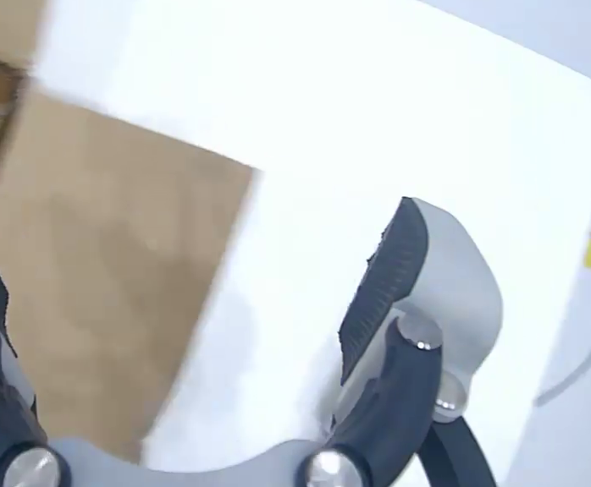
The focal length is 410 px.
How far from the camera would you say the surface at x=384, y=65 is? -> 388 mm
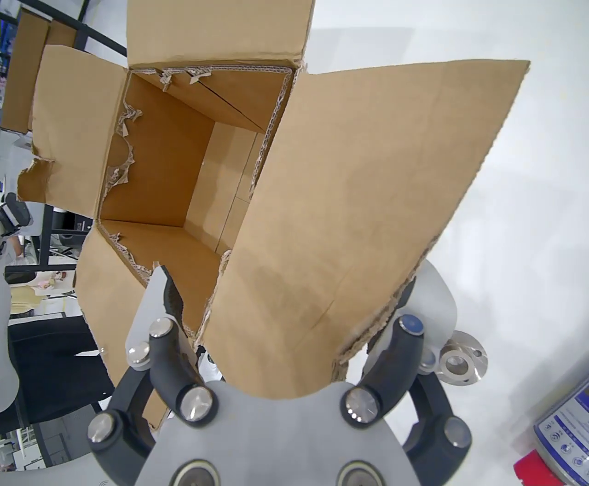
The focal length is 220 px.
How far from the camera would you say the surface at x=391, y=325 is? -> 80 mm
